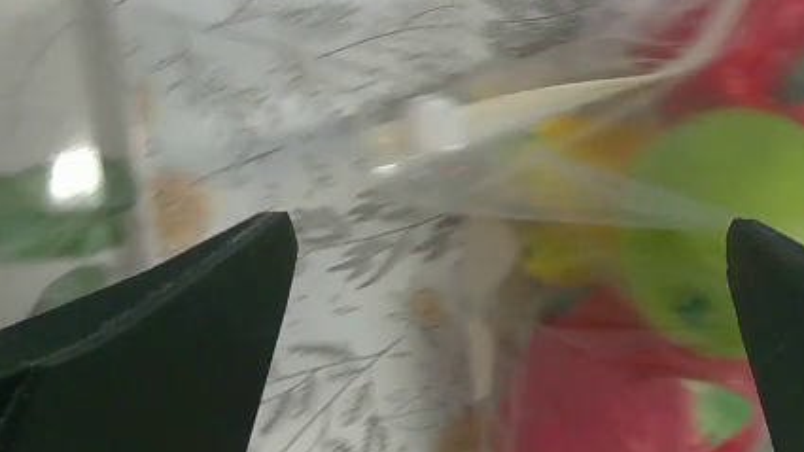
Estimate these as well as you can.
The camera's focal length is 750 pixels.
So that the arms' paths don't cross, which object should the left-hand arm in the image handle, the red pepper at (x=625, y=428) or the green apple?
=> The red pepper.
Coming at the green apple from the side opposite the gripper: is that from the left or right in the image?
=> Right.
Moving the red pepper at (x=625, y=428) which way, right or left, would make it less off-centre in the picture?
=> Left.
